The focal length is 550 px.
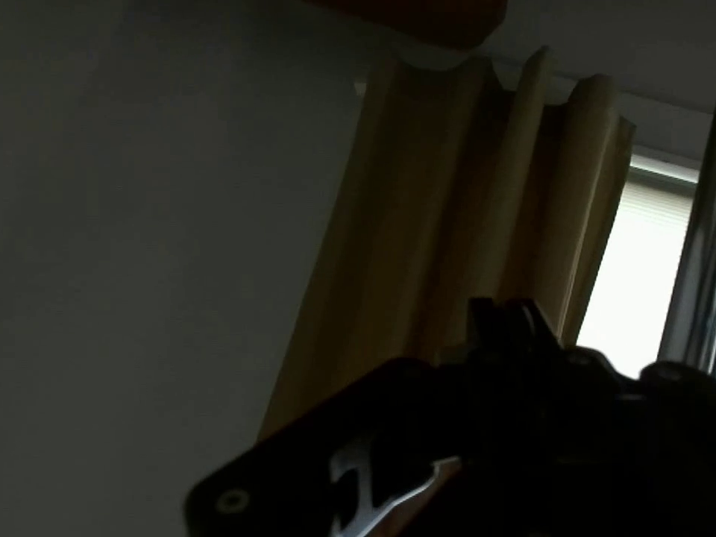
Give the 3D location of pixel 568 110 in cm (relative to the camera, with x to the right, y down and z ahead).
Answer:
(43.3, -32.4, 109.6)

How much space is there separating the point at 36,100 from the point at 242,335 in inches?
29.29

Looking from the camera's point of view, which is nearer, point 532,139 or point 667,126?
point 532,139

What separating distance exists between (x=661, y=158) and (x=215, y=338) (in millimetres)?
1074

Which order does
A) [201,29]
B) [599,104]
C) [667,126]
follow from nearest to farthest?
[599,104], [667,126], [201,29]

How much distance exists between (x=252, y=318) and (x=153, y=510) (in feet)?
1.51

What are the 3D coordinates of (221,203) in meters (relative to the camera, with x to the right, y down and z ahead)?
(-0.324, -0.156, 1.335)

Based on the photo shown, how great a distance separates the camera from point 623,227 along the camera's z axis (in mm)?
1178

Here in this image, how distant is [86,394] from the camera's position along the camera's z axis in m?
1.28

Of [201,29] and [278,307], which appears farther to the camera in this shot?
[201,29]

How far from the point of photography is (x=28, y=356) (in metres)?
1.30

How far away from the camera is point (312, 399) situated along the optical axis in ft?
3.62

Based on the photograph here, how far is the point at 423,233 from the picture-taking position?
1.10 m

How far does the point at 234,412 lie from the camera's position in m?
1.24

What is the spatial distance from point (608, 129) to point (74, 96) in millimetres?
1249

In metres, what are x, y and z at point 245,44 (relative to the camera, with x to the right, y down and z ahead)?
(-0.282, -0.569, 1.419)

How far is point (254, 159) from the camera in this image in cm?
135.1

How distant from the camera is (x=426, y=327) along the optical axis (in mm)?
1088

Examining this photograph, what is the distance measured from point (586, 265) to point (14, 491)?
1316mm

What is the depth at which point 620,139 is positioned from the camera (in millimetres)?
1119

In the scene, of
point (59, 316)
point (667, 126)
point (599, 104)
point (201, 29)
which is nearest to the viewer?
point (599, 104)

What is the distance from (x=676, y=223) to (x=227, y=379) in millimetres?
1059

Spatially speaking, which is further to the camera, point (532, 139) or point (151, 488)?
point (151, 488)
